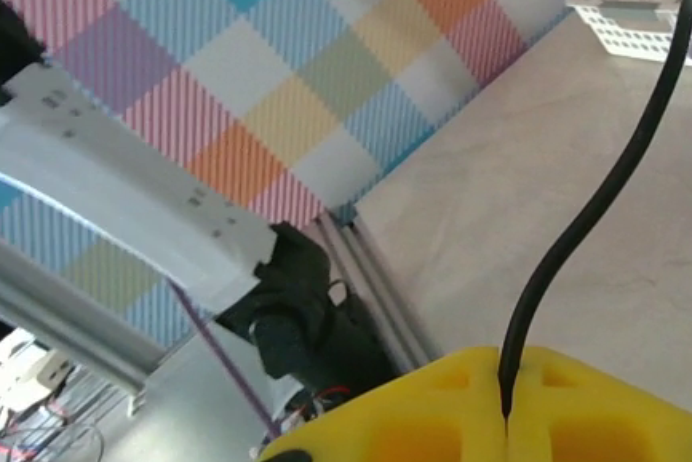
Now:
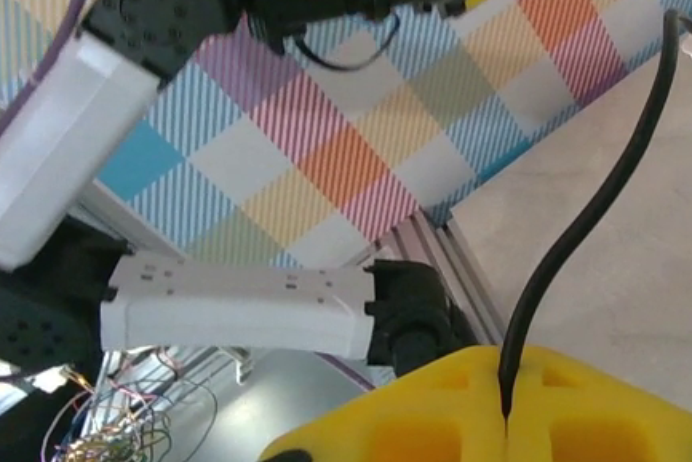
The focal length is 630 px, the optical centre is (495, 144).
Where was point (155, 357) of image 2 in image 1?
[44, 409]
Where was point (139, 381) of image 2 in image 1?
[25, 437]
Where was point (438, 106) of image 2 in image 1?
[333, 97]
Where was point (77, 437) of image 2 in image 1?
out of view
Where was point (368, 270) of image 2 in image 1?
moved
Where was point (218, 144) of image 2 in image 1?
hidden
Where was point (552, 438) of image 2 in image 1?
on the gripper
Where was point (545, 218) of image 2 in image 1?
[447, 194]
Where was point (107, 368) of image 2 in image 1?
out of view
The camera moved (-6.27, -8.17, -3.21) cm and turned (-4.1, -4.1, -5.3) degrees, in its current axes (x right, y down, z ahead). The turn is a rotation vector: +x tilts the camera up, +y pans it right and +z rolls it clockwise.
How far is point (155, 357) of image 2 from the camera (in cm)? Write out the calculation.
Same point in image 1: (44, 409)
Lens distortion: small
Corrected for the turn = (44, 409) rotated by (4.1, 4.1, 5.3) degrees = (100, 309)
Shift in x = 100 - 155 = -55 px
Pixels from centre = 100 - 495 = -395 px
Depth = (focal length * move right - pixels from centre * move ahead) / shift = (630 * (-6.27) - (-395) * (-3.21)) / (-55) = (-3950.1 - 1267.95) / (-55) = -5218.05 / (-55) = 94.9 cm
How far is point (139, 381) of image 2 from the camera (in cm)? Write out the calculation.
Same point in image 1: (25, 437)
Lens distortion: small
Corrected for the turn = (25, 437) rotated by (4.1, 4.1, 5.3) degrees = (82, 332)
Shift in x = 82 - 139 = -57 px
Pixels from centre = 82 - 495 = -413 px
Depth = (focal length * move right - pixels from centre * move ahead) / shift = (630 * (-6.27) - (-413) * (-3.21)) / (-57) = (-3950.1 - 1325.73) / (-57) = -5275.83 / (-57) = 92.6 cm
